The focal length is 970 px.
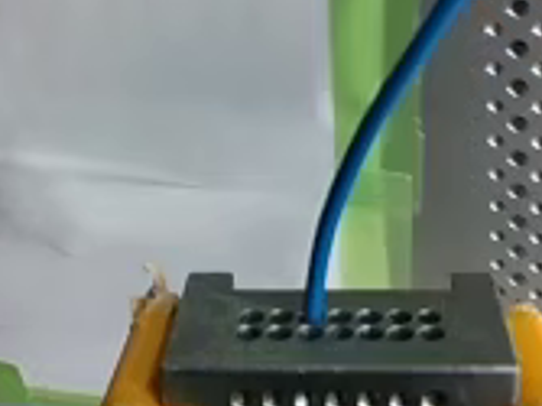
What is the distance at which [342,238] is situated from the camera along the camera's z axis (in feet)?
1.729

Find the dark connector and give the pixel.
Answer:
(342, 349)

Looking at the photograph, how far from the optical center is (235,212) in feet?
1.769

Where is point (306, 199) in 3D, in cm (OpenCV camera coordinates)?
(1.9, -0.2, 51.5)

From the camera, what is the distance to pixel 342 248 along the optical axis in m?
0.532

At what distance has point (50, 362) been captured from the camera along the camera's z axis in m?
0.688

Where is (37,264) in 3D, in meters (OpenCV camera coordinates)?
(-0.149, 0.039, 0.633)

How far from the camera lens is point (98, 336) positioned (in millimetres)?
651

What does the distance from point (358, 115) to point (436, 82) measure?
44 mm

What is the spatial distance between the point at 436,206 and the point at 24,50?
228 mm

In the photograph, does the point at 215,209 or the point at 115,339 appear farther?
the point at 115,339

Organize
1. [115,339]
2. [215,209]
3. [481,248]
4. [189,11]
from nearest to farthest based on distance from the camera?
[189,11] < [481,248] < [215,209] < [115,339]

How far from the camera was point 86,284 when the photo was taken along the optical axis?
2.047ft

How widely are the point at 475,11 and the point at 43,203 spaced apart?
0.982 feet

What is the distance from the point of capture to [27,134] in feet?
1.844

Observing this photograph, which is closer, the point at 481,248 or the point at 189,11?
the point at 189,11

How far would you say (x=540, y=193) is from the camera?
470 mm

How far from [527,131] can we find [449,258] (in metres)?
0.095
